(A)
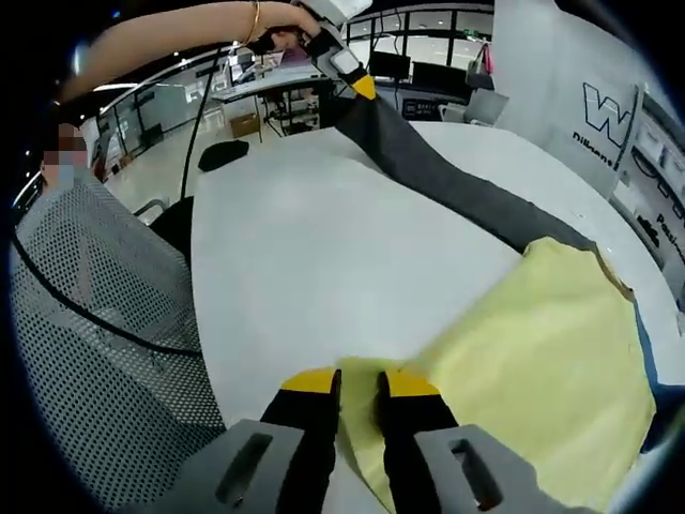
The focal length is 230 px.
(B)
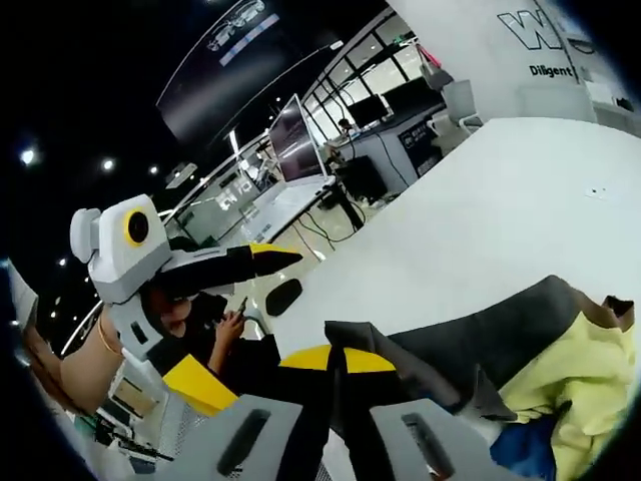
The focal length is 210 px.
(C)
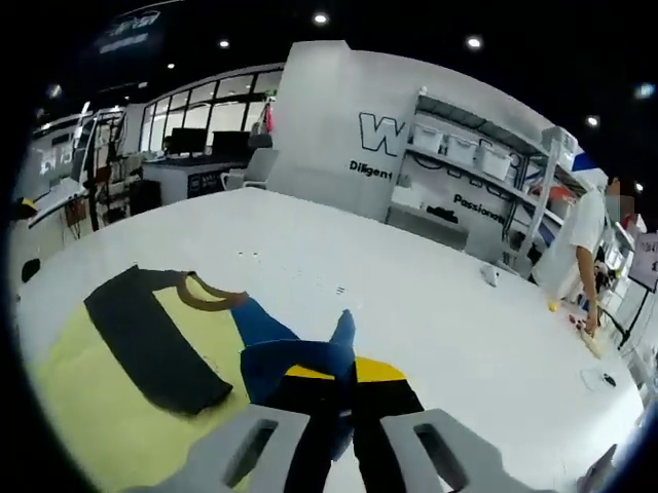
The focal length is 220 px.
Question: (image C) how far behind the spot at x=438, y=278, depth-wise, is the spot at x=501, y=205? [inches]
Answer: 61.4 inches

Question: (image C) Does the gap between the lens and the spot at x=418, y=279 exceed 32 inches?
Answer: nope

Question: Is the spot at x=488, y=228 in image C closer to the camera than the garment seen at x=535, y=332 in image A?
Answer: nope

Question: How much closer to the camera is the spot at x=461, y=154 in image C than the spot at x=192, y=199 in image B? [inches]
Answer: 110.5 inches

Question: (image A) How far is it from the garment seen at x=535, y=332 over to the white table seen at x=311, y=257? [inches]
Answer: 7.6 inches

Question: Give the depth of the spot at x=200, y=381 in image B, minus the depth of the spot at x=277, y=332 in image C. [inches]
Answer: -8.5 inches

